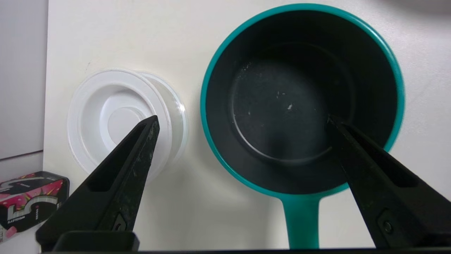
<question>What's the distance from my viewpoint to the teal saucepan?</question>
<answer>19.2 cm</answer>
